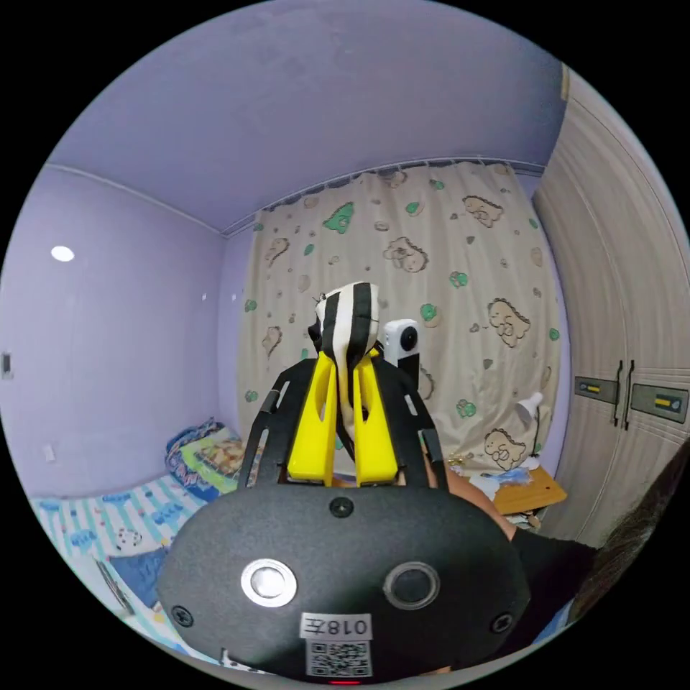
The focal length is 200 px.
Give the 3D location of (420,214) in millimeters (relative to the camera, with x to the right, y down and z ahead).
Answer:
(478, -887, 1088)

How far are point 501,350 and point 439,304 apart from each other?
0.45 metres

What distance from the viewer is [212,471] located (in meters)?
1.13

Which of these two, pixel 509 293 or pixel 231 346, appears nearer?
pixel 509 293

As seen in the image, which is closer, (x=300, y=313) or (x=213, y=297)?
(x=300, y=313)

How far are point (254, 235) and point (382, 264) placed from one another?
4.103 ft

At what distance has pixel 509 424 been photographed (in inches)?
35.68

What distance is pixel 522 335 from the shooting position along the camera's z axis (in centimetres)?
89.2

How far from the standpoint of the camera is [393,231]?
45.68 inches

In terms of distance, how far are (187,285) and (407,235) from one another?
199.0 centimetres

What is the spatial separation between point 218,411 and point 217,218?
2057mm

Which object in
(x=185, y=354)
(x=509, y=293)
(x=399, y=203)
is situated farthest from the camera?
(x=185, y=354)

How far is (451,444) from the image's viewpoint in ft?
3.37

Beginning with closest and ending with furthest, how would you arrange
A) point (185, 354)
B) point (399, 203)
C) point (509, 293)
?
1. point (509, 293)
2. point (399, 203)
3. point (185, 354)

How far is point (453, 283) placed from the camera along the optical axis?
1040 millimetres

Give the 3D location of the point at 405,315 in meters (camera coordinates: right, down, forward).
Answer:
(0.337, -0.207, 1.143)

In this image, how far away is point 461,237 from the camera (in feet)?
3.29

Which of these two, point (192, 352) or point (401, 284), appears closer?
point (401, 284)

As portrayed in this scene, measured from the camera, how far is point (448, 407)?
105.3cm

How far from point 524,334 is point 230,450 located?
223.0cm

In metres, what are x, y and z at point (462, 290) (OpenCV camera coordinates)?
(0.661, -0.347, 1.021)

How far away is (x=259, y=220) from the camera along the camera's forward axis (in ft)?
5.18

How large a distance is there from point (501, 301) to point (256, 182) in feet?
6.64
